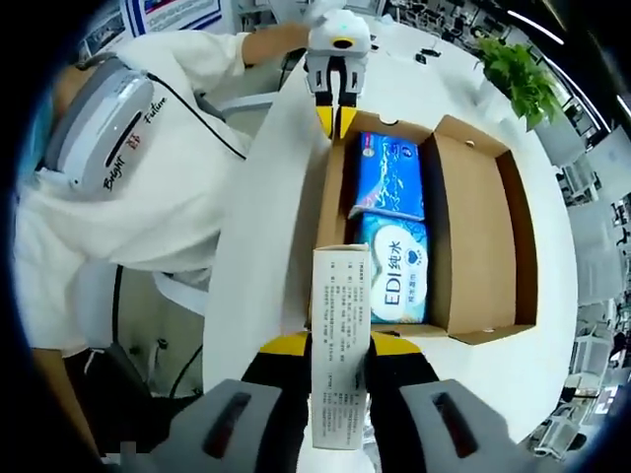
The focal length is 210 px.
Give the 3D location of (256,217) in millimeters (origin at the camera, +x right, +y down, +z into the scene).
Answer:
(-111, -34, 289)

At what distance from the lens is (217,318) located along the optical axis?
0.795ft

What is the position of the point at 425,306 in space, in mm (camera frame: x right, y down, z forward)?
(112, 80, 224)

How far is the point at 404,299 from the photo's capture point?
21.7 centimetres

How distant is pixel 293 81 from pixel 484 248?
527 mm

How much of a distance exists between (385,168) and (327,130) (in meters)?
0.095

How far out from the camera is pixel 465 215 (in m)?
0.229

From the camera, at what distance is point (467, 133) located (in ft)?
0.819

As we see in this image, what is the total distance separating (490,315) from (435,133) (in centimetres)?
27.3

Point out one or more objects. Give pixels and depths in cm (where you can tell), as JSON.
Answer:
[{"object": "shoe box", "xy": [473, 227], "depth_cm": 22.7}, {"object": "small white carton", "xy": [340, 345], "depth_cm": 8.5}, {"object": "tissue pack", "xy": [394, 227], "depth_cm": 24.0}, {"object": "green plant", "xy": [518, 79]}]

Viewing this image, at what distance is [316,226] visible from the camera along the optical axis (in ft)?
0.971

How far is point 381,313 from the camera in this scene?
8.27 inches

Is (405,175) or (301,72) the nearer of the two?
(405,175)

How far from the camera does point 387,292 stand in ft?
0.712

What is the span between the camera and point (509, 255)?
0.739 ft

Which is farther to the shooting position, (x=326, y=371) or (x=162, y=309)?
(x=162, y=309)

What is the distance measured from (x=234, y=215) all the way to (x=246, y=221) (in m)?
0.024

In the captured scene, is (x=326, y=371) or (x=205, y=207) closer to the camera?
(x=326, y=371)
